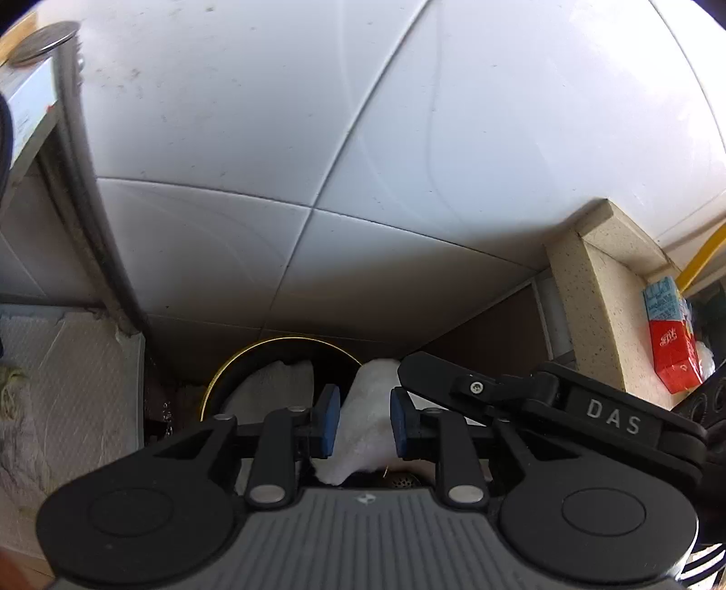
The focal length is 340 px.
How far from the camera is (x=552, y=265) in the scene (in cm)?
26.6

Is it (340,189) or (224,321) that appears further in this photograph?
(224,321)

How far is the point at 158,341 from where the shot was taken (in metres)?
0.431

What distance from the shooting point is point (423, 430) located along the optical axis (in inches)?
3.67

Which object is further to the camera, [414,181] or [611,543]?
[414,181]

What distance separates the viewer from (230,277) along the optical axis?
300 millimetres

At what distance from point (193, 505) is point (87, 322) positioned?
0.388m

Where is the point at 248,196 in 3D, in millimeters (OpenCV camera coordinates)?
(-79, -76, 208)

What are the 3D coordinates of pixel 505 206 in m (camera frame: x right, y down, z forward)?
(0.102, -0.076, 0.228)

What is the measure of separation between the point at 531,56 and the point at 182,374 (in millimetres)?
732

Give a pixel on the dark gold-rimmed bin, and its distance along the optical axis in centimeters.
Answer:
(272, 363), 40.7 centimeters

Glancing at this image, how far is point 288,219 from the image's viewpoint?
234 millimetres

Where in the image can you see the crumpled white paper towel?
(363, 418)

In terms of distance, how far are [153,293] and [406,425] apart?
32.8 cm

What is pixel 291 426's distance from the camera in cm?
8.5

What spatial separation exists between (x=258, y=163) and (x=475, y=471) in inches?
7.59

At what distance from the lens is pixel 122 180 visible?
172 mm

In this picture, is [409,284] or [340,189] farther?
[409,284]

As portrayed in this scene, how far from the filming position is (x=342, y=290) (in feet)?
1.098
